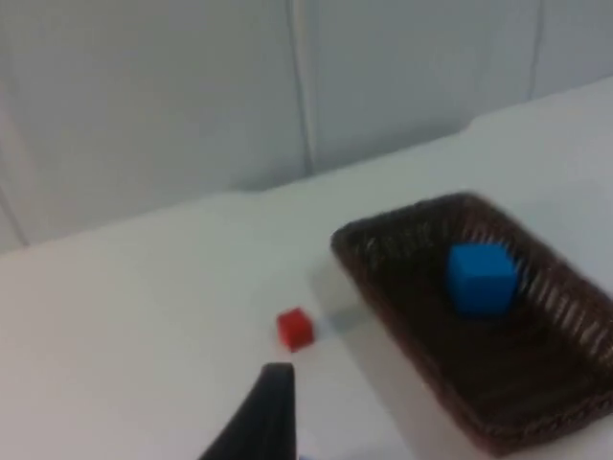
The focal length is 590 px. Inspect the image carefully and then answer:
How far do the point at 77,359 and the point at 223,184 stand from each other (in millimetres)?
322

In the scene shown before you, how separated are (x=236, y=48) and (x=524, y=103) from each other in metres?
0.511

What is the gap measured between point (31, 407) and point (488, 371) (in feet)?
1.382

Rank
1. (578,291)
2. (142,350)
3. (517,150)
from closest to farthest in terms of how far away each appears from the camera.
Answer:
(578,291)
(142,350)
(517,150)

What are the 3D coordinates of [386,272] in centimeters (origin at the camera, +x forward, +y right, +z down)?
(64.6, 8.4, 3.5)

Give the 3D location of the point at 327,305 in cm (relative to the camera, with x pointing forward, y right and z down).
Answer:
(62.9, 1.8, 6.9)

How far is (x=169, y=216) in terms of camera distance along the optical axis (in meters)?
0.789

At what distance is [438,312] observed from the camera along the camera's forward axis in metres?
0.597

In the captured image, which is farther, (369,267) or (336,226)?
(336,226)

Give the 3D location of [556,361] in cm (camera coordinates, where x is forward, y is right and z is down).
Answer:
(53.8, 22.4, 11.0)

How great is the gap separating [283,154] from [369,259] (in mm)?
266

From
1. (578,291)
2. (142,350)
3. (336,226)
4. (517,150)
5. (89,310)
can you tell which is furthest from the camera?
(517,150)

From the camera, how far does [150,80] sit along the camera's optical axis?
0.697m

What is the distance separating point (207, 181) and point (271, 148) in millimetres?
101

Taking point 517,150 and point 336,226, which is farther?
point 517,150

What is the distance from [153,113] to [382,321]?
1.295ft

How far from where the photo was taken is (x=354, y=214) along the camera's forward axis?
2.496 ft

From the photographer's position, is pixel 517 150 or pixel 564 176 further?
pixel 517 150

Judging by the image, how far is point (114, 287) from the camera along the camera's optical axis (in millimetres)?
677

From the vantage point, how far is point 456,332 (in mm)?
574

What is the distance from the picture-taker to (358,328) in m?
0.599

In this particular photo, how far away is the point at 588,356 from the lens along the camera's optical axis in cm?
53.2

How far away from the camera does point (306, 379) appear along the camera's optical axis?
0.552 metres
